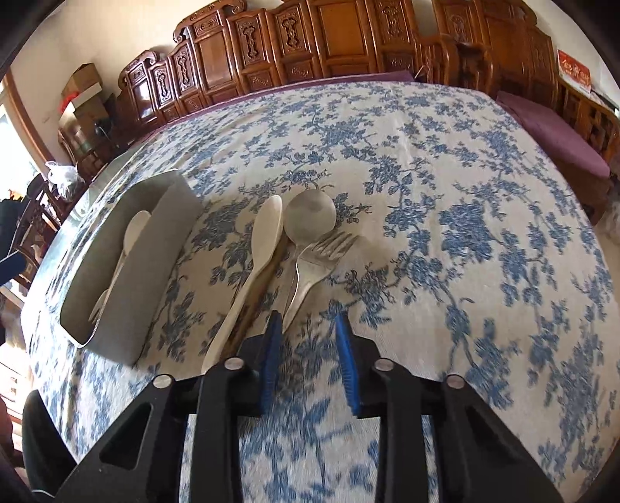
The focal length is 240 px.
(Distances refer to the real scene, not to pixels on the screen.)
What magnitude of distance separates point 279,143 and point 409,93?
0.972 feet

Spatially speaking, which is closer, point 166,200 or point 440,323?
point 440,323

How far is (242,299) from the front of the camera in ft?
0.550

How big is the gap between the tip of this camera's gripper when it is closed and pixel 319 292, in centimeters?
3.8

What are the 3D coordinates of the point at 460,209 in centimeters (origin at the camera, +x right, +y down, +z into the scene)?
(13.4, -4.6, 17.6)

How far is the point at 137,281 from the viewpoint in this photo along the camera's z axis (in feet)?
0.547

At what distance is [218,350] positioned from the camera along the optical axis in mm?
146

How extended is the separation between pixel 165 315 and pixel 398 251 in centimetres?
20.2

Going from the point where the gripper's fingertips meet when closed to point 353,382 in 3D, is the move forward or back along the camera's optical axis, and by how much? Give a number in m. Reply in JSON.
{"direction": "back", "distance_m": 0.056}

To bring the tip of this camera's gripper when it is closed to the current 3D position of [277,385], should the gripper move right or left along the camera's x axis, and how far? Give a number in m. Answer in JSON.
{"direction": "left", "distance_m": 0.020}

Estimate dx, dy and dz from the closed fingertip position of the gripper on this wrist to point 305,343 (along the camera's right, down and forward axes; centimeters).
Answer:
(-0.3, 1.6, 1.6)

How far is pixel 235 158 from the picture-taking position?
311 mm

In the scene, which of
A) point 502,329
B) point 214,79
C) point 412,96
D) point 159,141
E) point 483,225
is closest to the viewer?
point 502,329

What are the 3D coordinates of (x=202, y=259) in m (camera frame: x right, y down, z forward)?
(-0.099, -0.001, 0.208)

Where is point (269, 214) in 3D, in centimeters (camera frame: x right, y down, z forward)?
(-3.2, -3.9, 19.3)

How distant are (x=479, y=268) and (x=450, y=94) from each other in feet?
1.423

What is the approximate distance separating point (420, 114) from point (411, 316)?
1.050ft

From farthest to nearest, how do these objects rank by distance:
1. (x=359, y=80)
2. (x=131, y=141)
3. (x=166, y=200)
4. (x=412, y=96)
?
(x=131, y=141), (x=359, y=80), (x=412, y=96), (x=166, y=200)

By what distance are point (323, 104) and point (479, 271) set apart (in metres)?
0.383

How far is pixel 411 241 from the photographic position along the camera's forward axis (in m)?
0.170

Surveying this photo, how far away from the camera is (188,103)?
1.123 meters

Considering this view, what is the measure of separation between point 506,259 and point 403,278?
0.303 feet

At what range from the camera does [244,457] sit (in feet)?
0.353

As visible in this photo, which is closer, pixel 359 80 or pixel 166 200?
pixel 166 200

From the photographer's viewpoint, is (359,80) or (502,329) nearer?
(502,329)

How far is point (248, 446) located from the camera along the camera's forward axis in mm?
112

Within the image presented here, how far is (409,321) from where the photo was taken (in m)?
0.137
